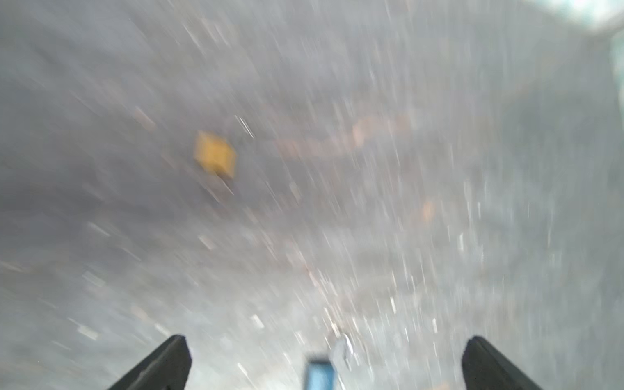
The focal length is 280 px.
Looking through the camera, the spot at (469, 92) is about 0.364 meters away.
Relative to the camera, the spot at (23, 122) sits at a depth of 0.217 meters.
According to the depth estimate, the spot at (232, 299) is 0.234 meters from the camera.
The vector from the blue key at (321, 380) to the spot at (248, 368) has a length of 0.064 meters.
